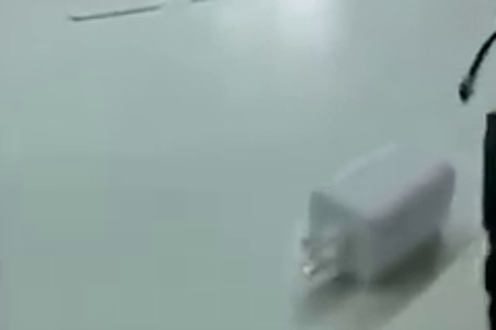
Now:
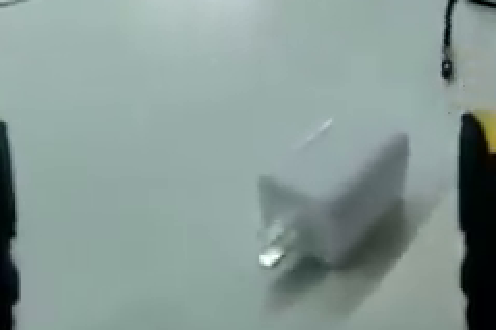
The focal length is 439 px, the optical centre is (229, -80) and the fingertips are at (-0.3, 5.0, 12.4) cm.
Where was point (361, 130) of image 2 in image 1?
[410, 158]
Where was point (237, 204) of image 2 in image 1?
[284, 221]
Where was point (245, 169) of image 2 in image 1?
[295, 189]
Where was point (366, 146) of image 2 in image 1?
[413, 172]
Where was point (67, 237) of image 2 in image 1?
[109, 242]
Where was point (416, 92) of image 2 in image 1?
[466, 131]
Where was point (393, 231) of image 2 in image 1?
[430, 257]
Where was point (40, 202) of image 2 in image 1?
[82, 207]
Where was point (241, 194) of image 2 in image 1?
[289, 212]
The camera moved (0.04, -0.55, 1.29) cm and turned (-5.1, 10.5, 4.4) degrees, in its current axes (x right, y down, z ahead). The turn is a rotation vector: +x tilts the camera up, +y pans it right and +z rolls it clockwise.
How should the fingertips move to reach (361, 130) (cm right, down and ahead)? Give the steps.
Same point in image 1: (410, 158)
Lens distortion: too large to triangulate
Estimated depth ≈ 14.0 cm
Right of the camera ≈ 4.8 cm
Down from the camera ≈ 7.6 cm
From the fingertips = (right, down, depth) − fingertips = (4.8, 7.6, 14.0) − (-0.3, 5.0, 12.4) = (5.1, 2.6, 1.6) cm
Between the fingers? no
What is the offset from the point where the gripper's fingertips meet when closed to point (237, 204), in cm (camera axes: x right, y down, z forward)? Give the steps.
Same point in image 1: (284, 221)
Lens distortion: too large to triangulate
Estimated depth ≈ 16.3 cm
Right of the camera ≈ 0.4 cm
Down from the camera ≈ 12.4 cm
From the fingertips = (right, down, depth) − fingertips = (0.4, 12.4, 16.3) − (-0.3, 5.0, 12.4) = (0.7, 7.4, 3.9) cm
Between the fingers? no
